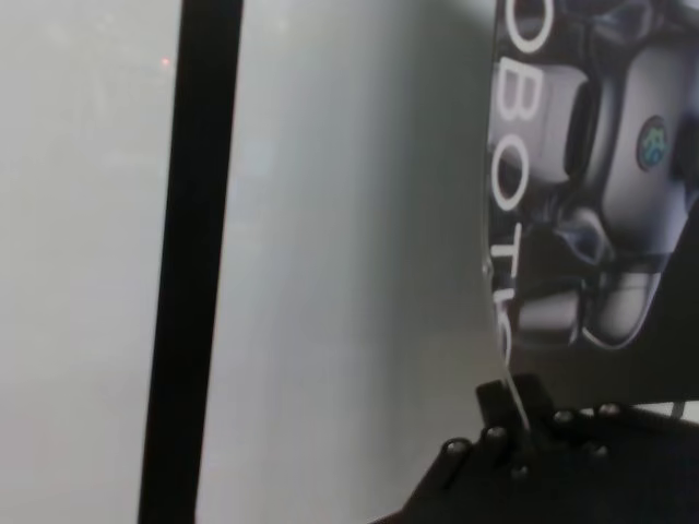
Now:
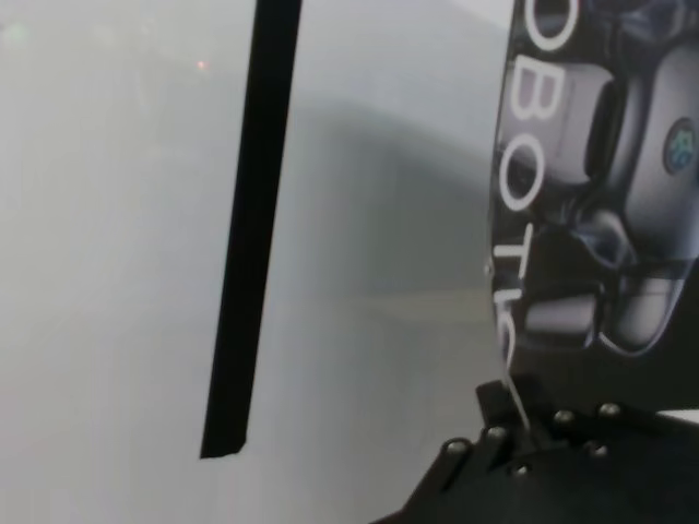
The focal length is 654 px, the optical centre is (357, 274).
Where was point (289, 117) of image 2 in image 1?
[233, 121]
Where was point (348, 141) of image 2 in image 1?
[311, 148]
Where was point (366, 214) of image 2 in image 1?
[336, 237]
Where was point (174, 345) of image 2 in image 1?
[91, 416]
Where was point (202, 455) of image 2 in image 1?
out of view
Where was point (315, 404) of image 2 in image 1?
[280, 470]
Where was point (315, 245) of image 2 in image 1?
[273, 277]
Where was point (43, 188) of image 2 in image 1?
out of view
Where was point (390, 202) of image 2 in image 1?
[365, 221]
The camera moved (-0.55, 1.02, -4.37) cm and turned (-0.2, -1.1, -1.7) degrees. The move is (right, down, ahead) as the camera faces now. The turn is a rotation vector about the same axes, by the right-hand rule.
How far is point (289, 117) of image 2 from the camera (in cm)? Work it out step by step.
Match in image 1: (233, 121)
Lens distortion: small
With the camera's turn undone = (233, 121) rotated by (0.2, 1.1, 1.7) degrees = (250, 116)
Shift in x = 250 - 289 = -39 px
Pixels from centre = 250 - 357 = -107 px
Depth = (focal length * move right - pixels from centre * move ahead) / shift = (654 * (-0.55) - (-107) * (-4.37)) / (-39) = (-359.7 - 467.59) / (-39) = -827.29 / (-39) = 21.2 cm
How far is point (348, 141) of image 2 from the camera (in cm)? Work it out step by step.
Match in image 1: (311, 148)
Lens distortion: small
With the camera's turn undone = (311, 148) rotated by (0.2, 1.1, 1.7) degrees = (327, 145)
Shift in x = 327 - 348 = -21 px
Pixels from centre = 327 - 357 = -30 px
Depth = (focal length * move right - pixels from centre * move ahead) / shift = (654 * (-0.55) - (-30) * (-4.37)) / (-21) = (-359.7 - 131.1) / (-21) = -490.8 / (-21) = 23.4 cm
